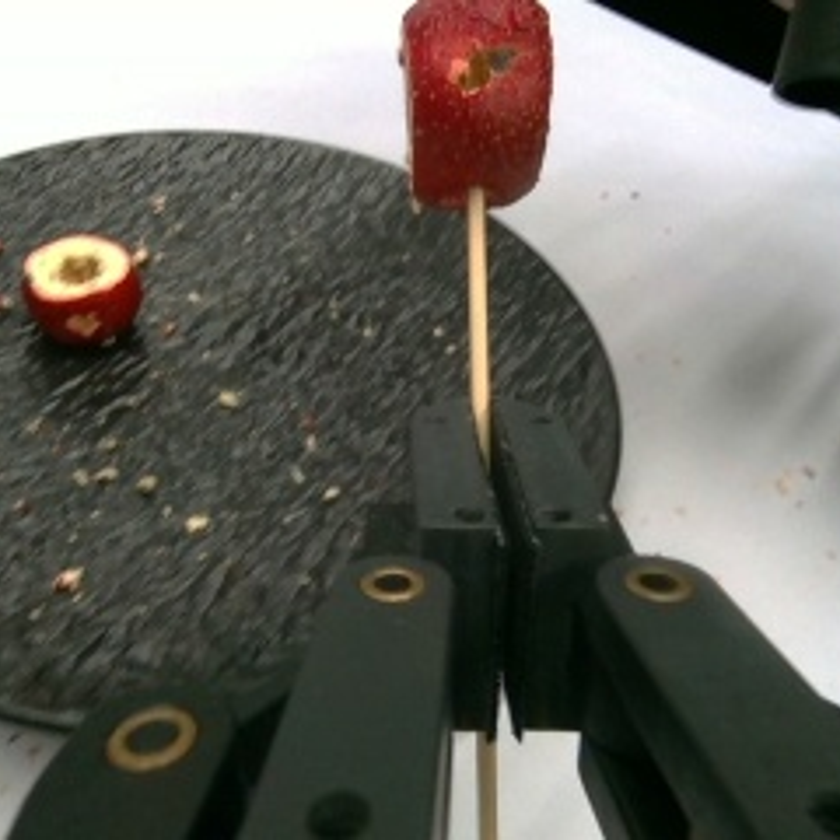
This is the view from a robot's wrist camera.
The physical width of the red fruit chunk located at <78, 281> comes out to 1.1 inches.
